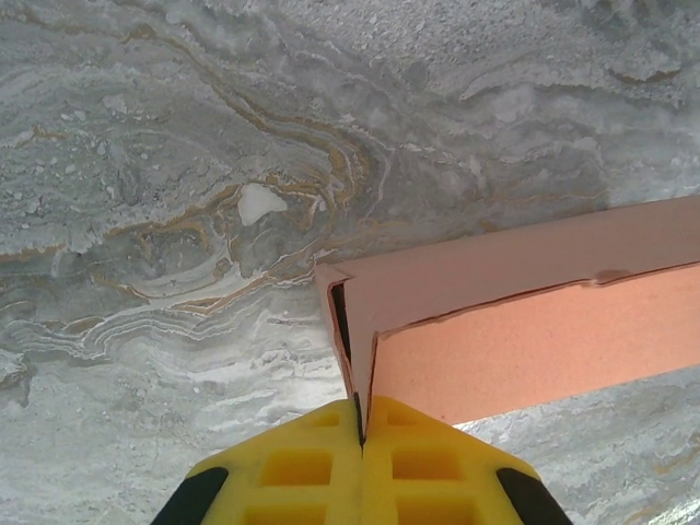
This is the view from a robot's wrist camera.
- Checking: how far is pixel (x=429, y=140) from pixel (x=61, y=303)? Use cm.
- 18.3 cm
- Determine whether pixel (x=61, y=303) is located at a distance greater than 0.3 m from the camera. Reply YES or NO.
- NO
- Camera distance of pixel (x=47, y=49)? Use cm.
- 18.5 cm
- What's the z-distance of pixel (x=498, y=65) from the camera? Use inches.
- 8.2 in
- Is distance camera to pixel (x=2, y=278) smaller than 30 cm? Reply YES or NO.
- YES
